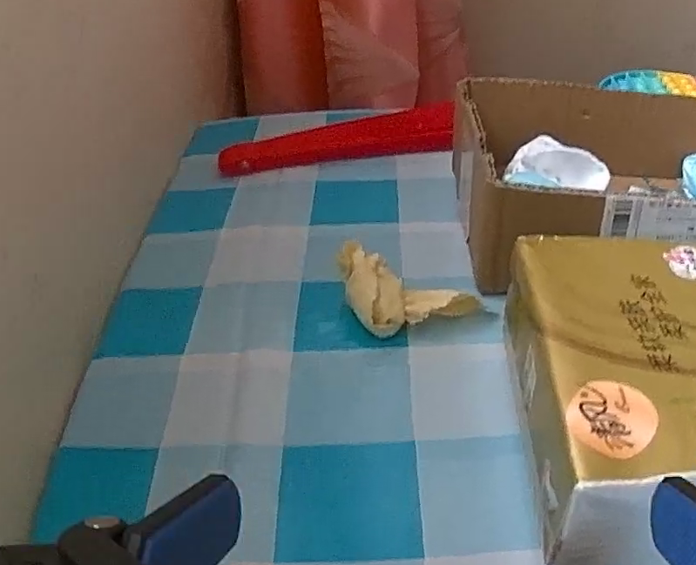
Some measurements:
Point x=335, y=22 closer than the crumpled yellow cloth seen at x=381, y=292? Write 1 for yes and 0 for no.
0
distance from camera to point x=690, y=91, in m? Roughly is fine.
About 0.56 meters
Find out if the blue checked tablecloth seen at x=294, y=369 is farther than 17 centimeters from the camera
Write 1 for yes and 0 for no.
1
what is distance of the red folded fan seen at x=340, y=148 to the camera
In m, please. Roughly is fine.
About 0.47 meters
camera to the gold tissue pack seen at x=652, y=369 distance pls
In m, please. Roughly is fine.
About 0.20 meters
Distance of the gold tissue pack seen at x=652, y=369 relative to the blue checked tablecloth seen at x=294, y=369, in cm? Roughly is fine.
About 17 centimeters
